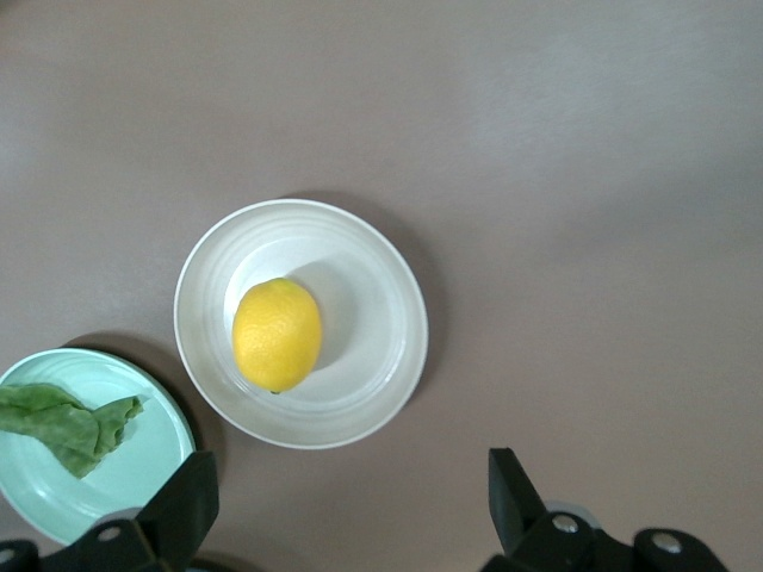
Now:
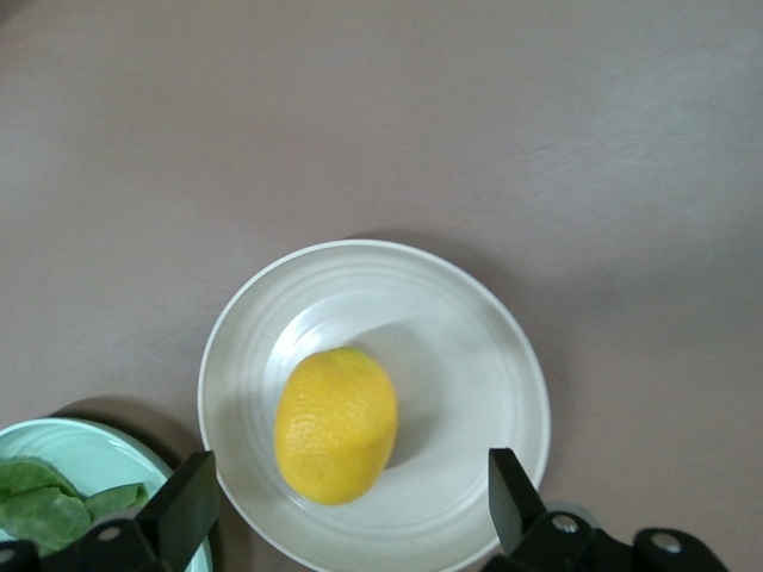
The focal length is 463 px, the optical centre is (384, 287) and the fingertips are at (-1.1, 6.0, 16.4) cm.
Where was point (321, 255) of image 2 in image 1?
[260, 212]
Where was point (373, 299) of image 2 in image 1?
[301, 243]
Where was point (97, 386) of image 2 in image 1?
[92, 324]
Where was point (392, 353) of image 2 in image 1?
[317, 282]
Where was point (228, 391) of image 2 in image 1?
[197, 320]
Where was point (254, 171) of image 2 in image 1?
[205, 148]
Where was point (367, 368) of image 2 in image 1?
[297, 293]
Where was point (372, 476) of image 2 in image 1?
[305, 370]
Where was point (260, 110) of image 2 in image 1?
[206, 100]
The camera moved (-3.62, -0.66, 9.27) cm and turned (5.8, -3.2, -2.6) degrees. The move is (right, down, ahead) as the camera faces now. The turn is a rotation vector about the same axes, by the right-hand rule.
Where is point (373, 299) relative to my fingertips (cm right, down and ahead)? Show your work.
Same point in image 1: (301, 243)
Lens distortion: small
With the camera's turn undone = (301, 243) rotated by (-5.8, 3.2, 2.6) degrees = (329, 287)
Disparity in x = 329 - 373 = -44 px
Pixels from centre = 329 - 384 = -55 px
Depth = (focal length · move right - pixels from centre · move ahead) / disparity = (463 · (-3.62) - (-55) · 9.27) / (-44) = (-1676.06 - (-509.85)) / (-44) = -1166.21 / (-44) = 26.5 cm
Right of the camera = (x - centre x) · depth / focal length = (373 - 384) · 26.5 / 463 = -0.6 cm
Down from the camera = (y - centre y) · depth / focal length = (299 - 287) · 26.5 / 463 = 0.7 cm
From the fingertips = (right, down, depth) - fingertips = (-0.6, 0.7, 26.5) - (-1.1, 6.0, 16.4) = (0.5, -5.3, 10.1) cm
Between the fingers? no
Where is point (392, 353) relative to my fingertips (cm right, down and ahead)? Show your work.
Same point in image 1: (317, 282)
Lens distortion: small
With the camera's turn undone = (317, 282) rotated by (-5.8, 3.2, 2.6) degrees = (342, 326)
Disparity in x = 342 - 392 = -50 px
Pixels from centre = 342 - 384 = -42 px
Depth = (focal length · move right - pixels from centre · move ahead) / disparity = (463 · (-3.62) - (-42) · 9.27) / (-50) = (-1676.06 - (-389.34)) / (-50) = -1286.72 / (-50) = 25.7 cm
Right of the camera = (x - centre x) · depth / focal length = (392 - 384) · 25.7 / 463 = 0.4 cm
Down from the camera = (y - centre y) · depth / focal length = (353 - 287) · 25.7 / 463 = 3.7 cm
From the fingertips = (right, down, depth) - fingertips = (0.4, 3.7, 25.7) - (-1.1, 6.0, 16.4) = (1.5, -2.3, 9.3) cm
Between the fingers? no
